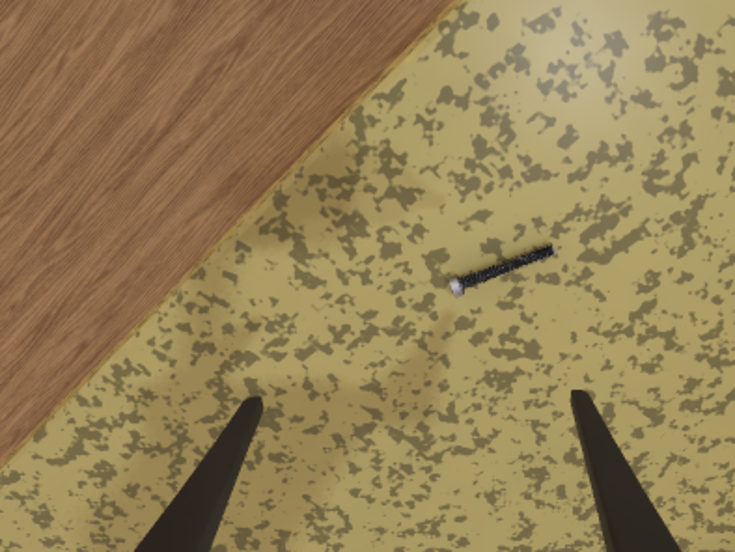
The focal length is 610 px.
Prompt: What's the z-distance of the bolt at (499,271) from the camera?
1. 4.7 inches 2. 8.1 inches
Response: 2

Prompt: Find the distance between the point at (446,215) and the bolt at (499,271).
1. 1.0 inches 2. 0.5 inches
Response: 1

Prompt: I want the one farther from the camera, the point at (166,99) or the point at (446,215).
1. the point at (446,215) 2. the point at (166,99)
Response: 2

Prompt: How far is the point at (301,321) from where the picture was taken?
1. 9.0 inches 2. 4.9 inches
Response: 1

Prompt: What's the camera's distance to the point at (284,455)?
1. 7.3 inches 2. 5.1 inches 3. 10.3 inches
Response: 3

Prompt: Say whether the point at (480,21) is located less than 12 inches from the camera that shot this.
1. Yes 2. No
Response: 1

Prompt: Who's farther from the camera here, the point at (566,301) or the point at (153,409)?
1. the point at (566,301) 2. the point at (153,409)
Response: 2

